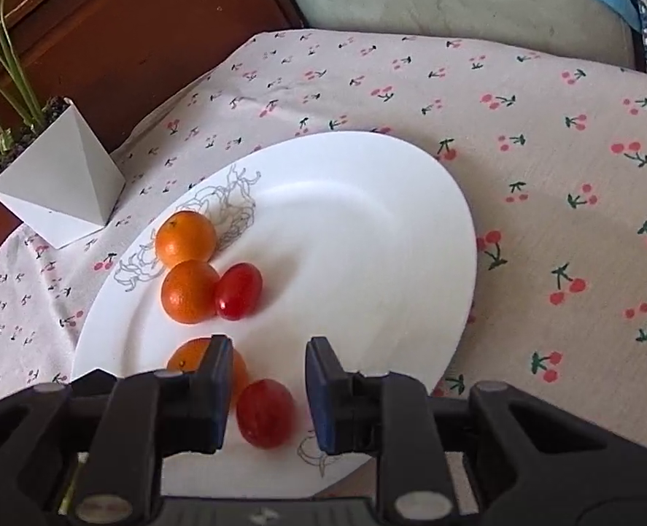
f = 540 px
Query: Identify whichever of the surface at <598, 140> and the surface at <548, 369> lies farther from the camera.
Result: the surface at <598, 140>
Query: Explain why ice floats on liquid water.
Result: Ice floats because it is less dense than liquid water.
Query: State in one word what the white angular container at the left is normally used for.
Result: Planting
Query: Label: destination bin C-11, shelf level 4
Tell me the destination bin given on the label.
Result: Bin C-11
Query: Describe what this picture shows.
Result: A gripper reaches over a white plate holding small orange and red fruits, set on a cherry-patterned cloth beside a potted plant.
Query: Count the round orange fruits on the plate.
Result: There are three round orange fruits on the plate.
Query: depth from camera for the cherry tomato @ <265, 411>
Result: 7.3 in
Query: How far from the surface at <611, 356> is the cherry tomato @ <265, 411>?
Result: 4.7 in
